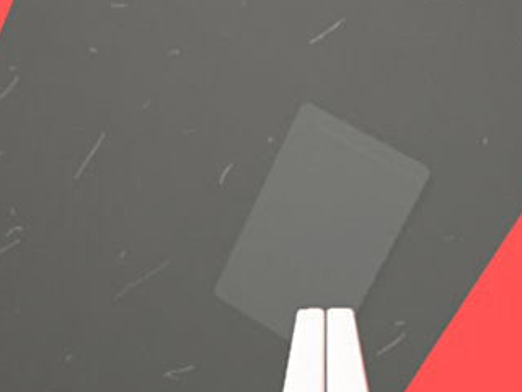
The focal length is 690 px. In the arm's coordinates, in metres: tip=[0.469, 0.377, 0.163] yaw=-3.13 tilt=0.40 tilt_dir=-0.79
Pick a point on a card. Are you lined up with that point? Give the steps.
Card: at (320, 224)
Where the gripper would land: (408, 242)
Gap right in the image ≈ -0.034 m
Gap up in the image ≈ 0.005 m
Image right, in the arm's axes = (cos(yaw), sin(yaw)) = (cos(-3.13), sin(-3.13)) = (-1.000, -0.012)
Image up, in the arm's axes = (-sin(yaw), cos(yaw)) = (0.012, -1.000)
Move = gap right * image right + gap up * image up = -0.034 * (-1.000, -0.012) + 0.005 * (0.012, -1.000) = (0.034, -0.005) m
Target = tip + move = (0.469, 0.377) + (0.034, -0.005) = (0.503, 0.372) m
Length of the move = sqrt(0.034^2 + (-0.005)^2) = 0.034 m
Lined up (within 0.02 m)? 0.034 >= 0.02, so no
